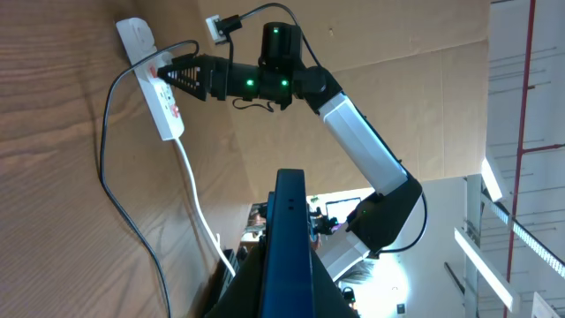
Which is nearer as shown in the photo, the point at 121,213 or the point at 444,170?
the point at 121,213

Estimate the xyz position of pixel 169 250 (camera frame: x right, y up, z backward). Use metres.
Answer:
(-0.196, -0.155, -0.485)

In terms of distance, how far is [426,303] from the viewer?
386.7 centimetres

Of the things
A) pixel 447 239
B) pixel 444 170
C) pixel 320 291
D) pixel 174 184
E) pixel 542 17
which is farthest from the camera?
pixel 447 239

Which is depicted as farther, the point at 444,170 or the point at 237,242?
the point at 444,170

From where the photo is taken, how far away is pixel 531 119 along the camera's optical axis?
258.0 cm

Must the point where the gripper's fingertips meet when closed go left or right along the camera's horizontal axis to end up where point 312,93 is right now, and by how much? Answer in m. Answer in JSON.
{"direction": "right", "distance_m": 0.046}

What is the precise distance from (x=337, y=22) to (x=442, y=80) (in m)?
0.341

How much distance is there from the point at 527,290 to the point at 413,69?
146.58 inches

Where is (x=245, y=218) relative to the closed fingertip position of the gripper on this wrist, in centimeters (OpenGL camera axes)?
(-12.3, -15.7, -82.8)

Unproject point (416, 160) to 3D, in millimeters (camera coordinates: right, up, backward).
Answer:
(418, -3, -908)

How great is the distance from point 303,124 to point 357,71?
22.9cm

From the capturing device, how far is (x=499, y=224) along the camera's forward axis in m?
3.068

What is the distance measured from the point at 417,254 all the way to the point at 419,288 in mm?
526

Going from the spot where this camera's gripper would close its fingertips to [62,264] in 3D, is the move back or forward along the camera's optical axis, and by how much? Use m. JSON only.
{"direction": "forward", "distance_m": 0.202}

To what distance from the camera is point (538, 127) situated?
259.4 centimetres

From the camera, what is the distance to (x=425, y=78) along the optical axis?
32.09 inches

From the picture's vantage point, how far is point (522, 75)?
2492 millimetres

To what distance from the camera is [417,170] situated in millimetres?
920

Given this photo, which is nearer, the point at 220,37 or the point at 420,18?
the point at 220,37

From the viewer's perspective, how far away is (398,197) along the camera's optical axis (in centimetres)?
43.4

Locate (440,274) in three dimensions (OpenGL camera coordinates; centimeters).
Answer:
(204.0, -150.7, -372.8)

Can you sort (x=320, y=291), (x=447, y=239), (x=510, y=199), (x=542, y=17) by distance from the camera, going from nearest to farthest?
(x=320, y=291)
(x=542, y=17)
(x=510, y=199)
(x=447, y=239)

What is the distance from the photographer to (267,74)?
1.546 feet

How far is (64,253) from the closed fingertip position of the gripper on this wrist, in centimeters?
31.7

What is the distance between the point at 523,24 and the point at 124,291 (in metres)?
3.237

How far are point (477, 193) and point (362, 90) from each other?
10.300 ft
